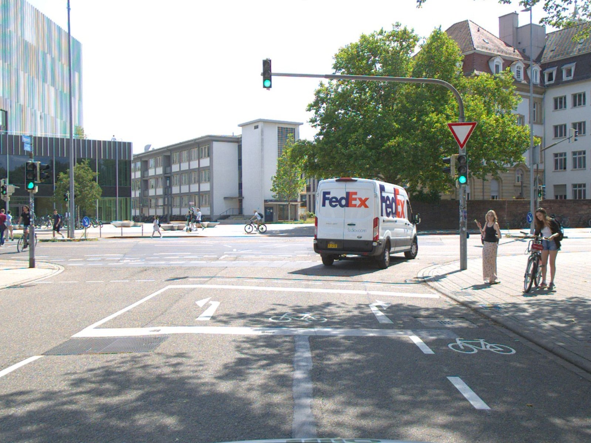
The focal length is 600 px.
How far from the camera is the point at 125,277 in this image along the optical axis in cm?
1597

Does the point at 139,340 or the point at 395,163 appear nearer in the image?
the point at 139,340

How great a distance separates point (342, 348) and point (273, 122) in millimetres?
72866

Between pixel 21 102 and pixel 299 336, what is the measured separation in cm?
7864

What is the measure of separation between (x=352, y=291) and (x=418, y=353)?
5.57 meters

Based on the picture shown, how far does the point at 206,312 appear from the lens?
947 centimetres

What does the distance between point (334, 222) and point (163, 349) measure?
10603 millimetres

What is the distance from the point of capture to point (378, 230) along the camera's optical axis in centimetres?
1671

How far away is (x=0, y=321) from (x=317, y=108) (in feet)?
147

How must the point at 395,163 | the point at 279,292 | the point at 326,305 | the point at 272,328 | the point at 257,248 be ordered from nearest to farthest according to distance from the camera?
1. the point at 272,328
2. the point at 326,305
3. the point at 279,292
4. the point at 257,248
5. the point at 395,163

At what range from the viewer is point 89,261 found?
70.6 ft

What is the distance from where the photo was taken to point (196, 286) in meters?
12.9

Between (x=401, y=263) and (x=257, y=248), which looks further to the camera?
(x=257, y=248)

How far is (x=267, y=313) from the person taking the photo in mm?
9366

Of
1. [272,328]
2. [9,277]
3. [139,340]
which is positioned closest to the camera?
[139,340]

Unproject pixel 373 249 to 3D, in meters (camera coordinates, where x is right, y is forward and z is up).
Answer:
(2.17, 16.65, -0.74)

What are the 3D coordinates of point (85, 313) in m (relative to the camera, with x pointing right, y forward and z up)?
(-3.42, 9.75, -1.44)

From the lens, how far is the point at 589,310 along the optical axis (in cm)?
924

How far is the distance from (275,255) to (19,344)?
49.1ft

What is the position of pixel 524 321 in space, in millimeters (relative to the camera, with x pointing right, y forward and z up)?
(3351, 8698, -1391)

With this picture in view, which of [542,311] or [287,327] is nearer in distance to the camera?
[287,327]

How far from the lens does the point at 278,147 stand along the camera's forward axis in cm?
7964

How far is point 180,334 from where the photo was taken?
304 inches
